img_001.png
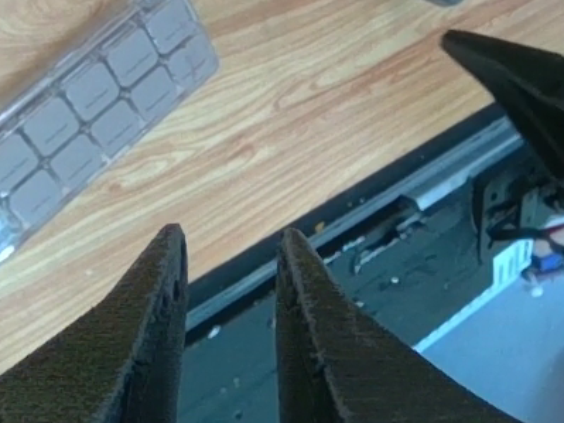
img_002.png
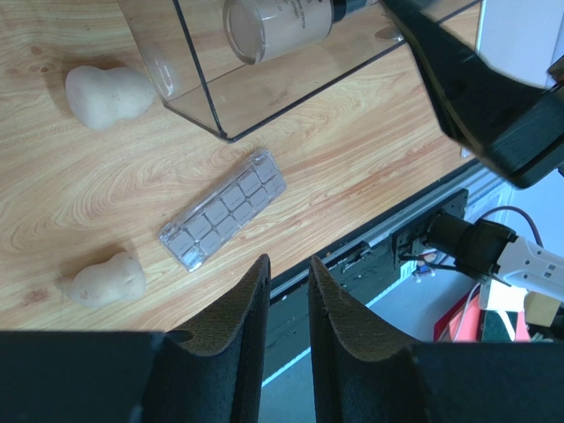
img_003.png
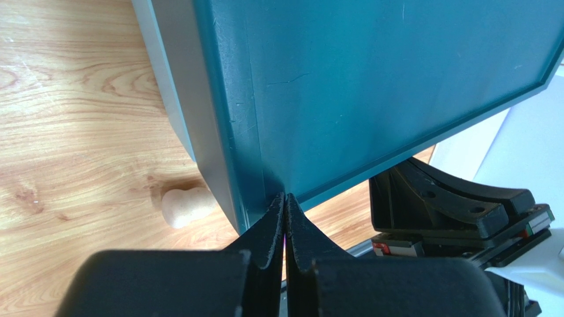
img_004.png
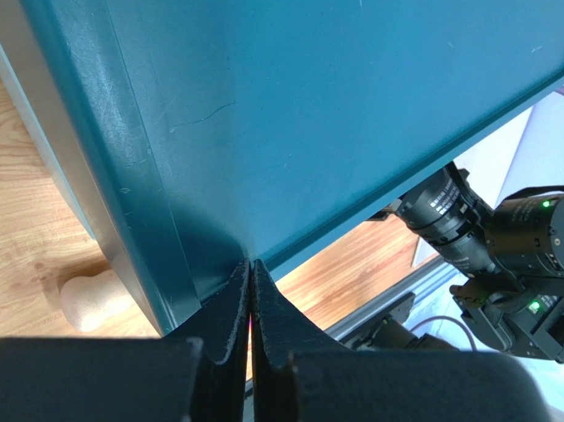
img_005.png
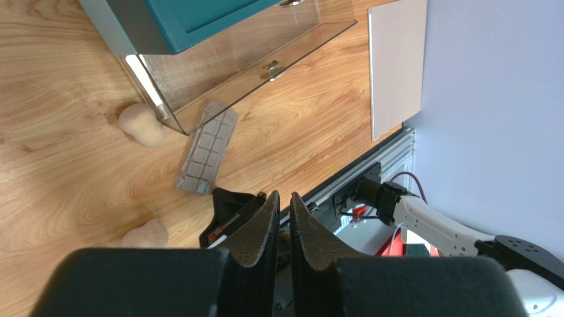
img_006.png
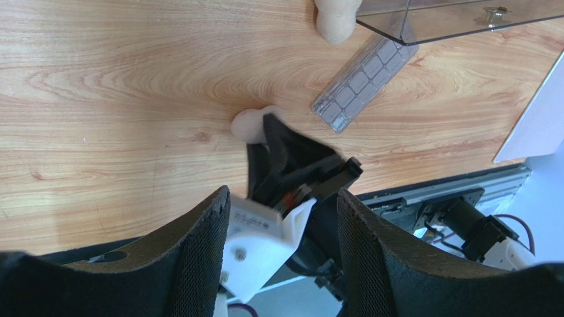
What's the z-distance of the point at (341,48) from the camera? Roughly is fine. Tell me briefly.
Maybe 0.32 meters.
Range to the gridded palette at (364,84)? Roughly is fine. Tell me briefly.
About 0.35 meters from the camera.
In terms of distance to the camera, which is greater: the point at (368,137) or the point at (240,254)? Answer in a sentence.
The point at (368,137) is the farther one.
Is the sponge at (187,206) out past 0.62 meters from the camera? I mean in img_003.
No
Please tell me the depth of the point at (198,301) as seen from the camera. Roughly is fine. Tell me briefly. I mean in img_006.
Approximately 0.09 meters.
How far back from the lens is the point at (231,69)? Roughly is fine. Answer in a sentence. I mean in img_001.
I'd estimate 0.41 meters.
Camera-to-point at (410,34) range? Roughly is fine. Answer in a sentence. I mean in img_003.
I'd estimate 0.14 meters.
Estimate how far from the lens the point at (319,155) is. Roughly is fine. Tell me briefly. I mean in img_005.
Looks like 0.59 meters.
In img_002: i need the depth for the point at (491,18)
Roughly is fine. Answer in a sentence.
The point at (491,18) sits about 0.53 meters away.
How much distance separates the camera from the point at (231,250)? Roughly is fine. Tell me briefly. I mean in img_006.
Close to 0.17 meters.
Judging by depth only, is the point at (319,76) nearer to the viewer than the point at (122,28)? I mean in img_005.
No
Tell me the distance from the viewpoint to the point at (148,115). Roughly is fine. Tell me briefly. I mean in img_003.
Looks like 0.25 meters.
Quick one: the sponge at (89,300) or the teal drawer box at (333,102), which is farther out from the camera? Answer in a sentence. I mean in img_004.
The sponge lies farther out.
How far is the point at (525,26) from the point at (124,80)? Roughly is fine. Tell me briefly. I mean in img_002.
approx 0.62 meters
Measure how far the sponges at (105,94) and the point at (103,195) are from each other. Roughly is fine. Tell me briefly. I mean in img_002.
Close to 0.09 meters.
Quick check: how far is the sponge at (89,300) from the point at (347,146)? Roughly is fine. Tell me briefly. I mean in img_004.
0.21 meters
